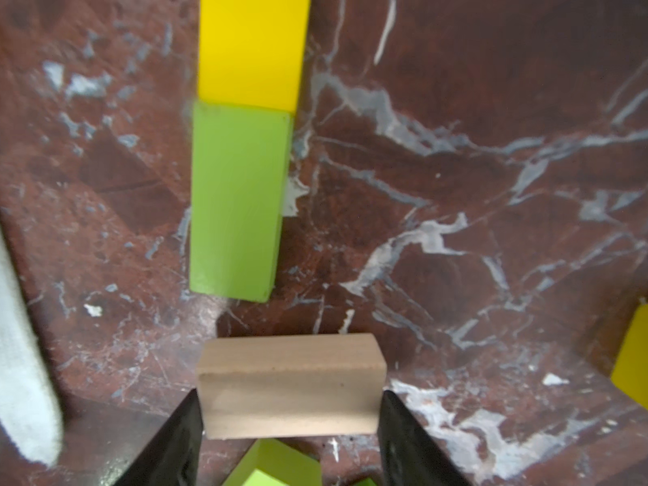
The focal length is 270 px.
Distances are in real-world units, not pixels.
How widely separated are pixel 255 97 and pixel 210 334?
0.077 meters

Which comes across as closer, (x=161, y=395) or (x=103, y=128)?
(x=103, y=128)

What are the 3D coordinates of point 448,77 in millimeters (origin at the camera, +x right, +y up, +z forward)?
(33, 42, 78)

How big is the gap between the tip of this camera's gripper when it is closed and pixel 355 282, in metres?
0.044

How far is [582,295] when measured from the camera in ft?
0.333

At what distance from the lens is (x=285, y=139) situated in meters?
0.068

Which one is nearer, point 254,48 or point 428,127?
point 254,48

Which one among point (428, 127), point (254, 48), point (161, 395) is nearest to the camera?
point (254, 48)

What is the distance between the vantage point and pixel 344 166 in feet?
0.273

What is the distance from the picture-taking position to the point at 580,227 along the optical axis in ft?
0.309

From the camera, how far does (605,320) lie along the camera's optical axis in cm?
10.5

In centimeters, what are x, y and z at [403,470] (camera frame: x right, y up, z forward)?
(2.2, -5.9, 7.9)

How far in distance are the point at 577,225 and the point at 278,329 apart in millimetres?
100

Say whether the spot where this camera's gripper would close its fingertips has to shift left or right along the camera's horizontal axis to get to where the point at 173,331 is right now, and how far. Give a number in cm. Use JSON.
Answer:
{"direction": "left", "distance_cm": 4.5}

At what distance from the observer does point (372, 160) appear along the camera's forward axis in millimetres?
83

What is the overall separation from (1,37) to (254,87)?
7.6cm

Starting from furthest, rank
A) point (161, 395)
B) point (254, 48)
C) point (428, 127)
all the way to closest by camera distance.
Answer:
point (161, 395), point (428, 127), point (254, 48)

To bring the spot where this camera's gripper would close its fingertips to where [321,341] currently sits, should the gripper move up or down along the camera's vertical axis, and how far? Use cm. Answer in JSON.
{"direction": "up", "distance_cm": 2.0}

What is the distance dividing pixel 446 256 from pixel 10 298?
0.495 ft

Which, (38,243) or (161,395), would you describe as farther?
(161,395)

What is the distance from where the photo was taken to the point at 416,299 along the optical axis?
0.322ft

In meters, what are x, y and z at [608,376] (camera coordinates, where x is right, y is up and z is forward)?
(0.101, -0.045, 0.112)

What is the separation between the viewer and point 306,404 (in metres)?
0.088

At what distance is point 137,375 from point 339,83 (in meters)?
0.123

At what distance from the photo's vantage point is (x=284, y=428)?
0.090 meters

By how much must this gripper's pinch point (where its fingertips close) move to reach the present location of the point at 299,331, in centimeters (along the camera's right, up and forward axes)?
(0.2, 2.1, 0.5)

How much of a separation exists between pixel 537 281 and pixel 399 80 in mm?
75
